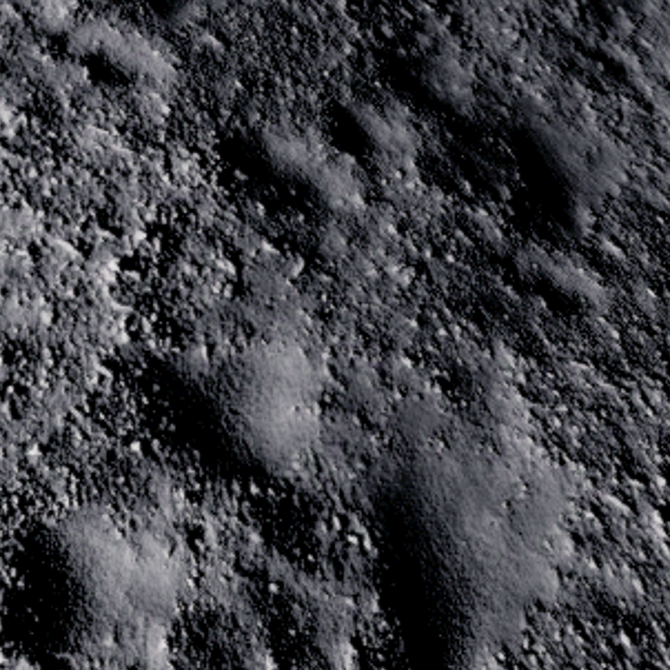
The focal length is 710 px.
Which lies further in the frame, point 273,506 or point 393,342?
point 393,342

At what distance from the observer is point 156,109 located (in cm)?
580

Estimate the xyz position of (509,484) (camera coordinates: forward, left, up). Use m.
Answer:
(4.80, -1.21, -1.00)

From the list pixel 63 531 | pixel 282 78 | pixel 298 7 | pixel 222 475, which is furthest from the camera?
pixel 298 7

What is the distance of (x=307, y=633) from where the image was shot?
4080mm

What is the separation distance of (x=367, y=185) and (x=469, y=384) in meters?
1.96

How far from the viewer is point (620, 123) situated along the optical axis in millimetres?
7573

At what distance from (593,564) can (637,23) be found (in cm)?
765

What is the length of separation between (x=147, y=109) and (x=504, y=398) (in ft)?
11.8

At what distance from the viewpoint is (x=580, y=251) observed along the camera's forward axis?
6226 mm

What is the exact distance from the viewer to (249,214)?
17.9 ft

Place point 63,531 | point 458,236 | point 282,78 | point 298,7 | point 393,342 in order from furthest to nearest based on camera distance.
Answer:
point 298,7 > point 282,78 > point 458,236 > point 393,342 > point 63,531

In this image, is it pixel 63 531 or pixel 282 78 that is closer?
pixel 63 531

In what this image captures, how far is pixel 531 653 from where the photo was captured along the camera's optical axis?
4.23 m

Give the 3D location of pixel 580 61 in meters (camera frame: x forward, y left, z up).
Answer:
(8.04, -3.00, 3.36)

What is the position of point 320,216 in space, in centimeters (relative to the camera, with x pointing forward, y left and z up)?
(564, 8, 96)

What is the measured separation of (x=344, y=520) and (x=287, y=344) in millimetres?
1229

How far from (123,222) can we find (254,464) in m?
1.97

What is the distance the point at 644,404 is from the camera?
5390mm

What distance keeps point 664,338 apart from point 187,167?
418 cm

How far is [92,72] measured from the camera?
5872mm

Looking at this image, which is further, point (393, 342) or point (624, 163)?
point (624, 163)

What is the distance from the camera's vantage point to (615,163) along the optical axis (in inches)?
281
